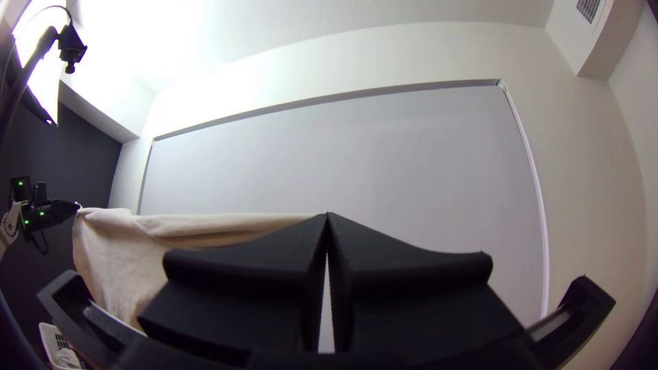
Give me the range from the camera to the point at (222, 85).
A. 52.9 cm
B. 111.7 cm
B
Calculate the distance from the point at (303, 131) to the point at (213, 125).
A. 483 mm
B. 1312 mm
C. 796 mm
A
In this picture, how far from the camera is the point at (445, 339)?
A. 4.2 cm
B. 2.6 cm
B
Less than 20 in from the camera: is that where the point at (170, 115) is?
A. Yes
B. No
B
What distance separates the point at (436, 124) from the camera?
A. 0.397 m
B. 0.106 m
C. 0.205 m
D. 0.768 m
D
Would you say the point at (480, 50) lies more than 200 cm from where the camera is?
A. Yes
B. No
B
